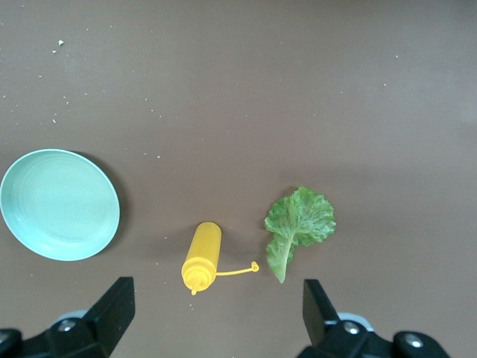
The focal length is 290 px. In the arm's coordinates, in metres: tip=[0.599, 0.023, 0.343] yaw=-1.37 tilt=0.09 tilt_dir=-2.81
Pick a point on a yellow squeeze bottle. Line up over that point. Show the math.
Yellow squeeze bottle: at (199, 268)
Where the gripper would land: (229, 174)
Error right in the picture ≈ -0.039 m
Error up in the picture ≈ -0.098 m
Picture right, in the arm's axes = (cos(yaw), sin(yaw)) = (cos(-1.37), sin(-1.37)) = (0.199, -0.980)
Picture up, in the arm's axes = (-sin(yaw), cos(yaw)) = (0.980, 0.199)
Move = error right × picture right + error up × picture up = -0.039 × (0.199, -0.980) + (-0.098) × (0.980, 0.199) = (-0.104, 0.019) m
Target = tip + move = (0.599, 0.023) + (-0.104, 0.019) = (0.495, 0.042) m
Distance to move = √((-0.104)² + 0.019²) = 0.106 m
Lined up already (within 0.02 m)? 0.106 ≥ 0.02, so no
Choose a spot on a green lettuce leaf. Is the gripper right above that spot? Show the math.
Green lettuce leaf: at (300, 219)
Where the gripper would land: (229, 174)
Error right in the picture ≈ 0.123 m
Error up in the picture ≈ -0.078 m
Picture right, in the arm's axes = (cos(yaw), sin(yaw)) = (cos(-1.37), sin(-1.37)) = (0.199, -0.980)
Picture up, in the arm's axes = (-sin(yaw), cos(yaw)) = (0.980, 0.199)
Move = error right × picture right + error up × picture up = 0.123 × (0.199, -0.980) + (-0.078) × (0.980, 0.199) = (-0.052, -0.136) m
Target = tip + move = (0.599, 0.023) + (-0.052, -0.136) = (0.547, -0.113) m
Distance to move = √((-0.052)² + (-0.136)²) = 0.146 m
Lined up (within 0.02 m)? 0.146 ≥ 0.02, so no
